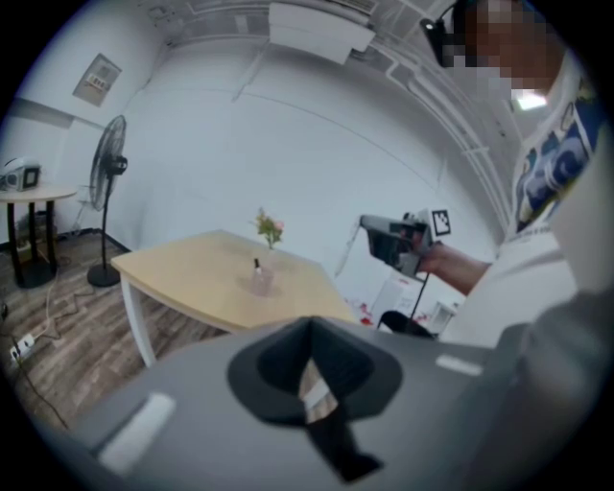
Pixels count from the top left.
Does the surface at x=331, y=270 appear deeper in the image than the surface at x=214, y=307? yes
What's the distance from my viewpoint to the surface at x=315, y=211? 4.4 ft
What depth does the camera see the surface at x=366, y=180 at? 4.5 ft
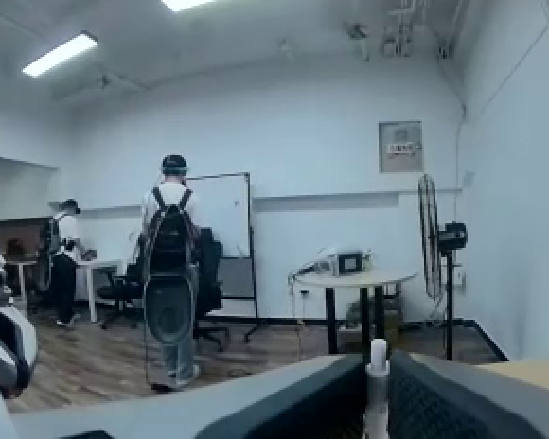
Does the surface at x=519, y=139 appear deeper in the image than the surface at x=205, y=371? no
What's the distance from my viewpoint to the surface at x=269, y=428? 0.2 ft
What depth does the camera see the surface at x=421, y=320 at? 8.6 ft
